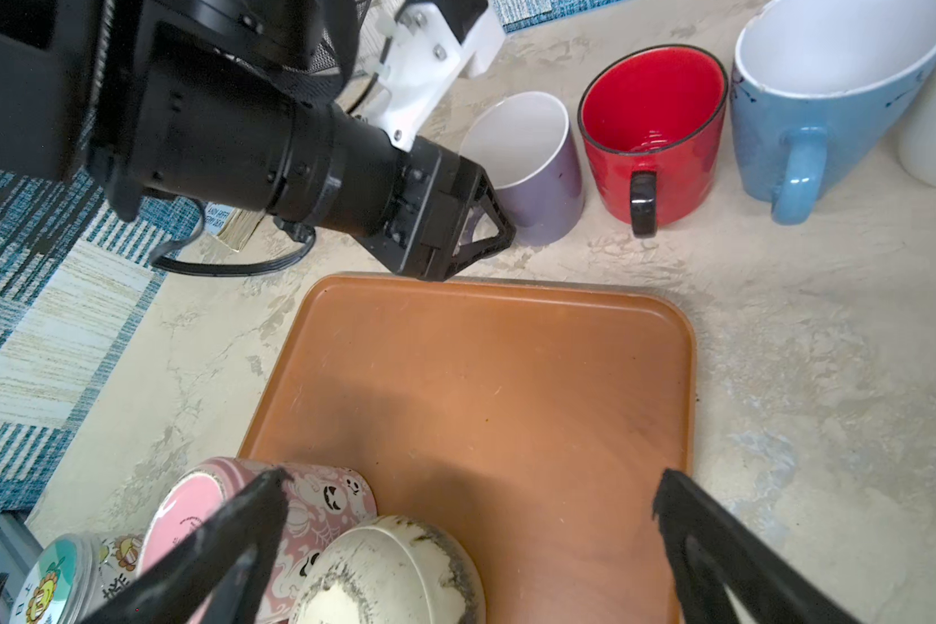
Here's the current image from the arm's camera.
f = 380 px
The arm's lateral step to align the jaws with the tray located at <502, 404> is 2.6 centimeters to the right.
Lining up the fingers on the pink mug located at <329, 498> means moving them 9.5 centimeters to the left and 15.4 centimeters down.
The in-plane displacement between the gripper axis and the red mug located at <653, 105> amounts to 14.1 centimeters to the right and 6.9 centimeters up.
